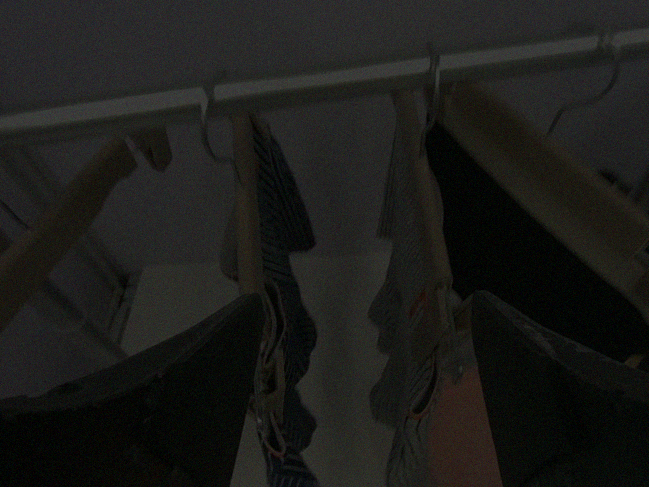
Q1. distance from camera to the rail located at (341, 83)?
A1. The picture puts the rail located at (341, 83) at a depth of 23.3 centimetres.

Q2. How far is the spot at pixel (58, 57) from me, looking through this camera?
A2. Seen from the camera, the spot at pixel (58, 57) lies at a depth of 54.5 centimetres.

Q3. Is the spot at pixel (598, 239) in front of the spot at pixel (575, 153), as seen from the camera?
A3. yes

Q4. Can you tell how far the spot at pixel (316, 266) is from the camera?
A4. In camera coordinates, the spot at pixel (316, 266) has a depth of 82.2 centimetres.

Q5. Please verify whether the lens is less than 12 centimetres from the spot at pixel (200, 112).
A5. no

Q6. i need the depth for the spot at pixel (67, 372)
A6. The estimated depth of the spot at pixel (67, 372) from the camera is 71.7 centimetres.

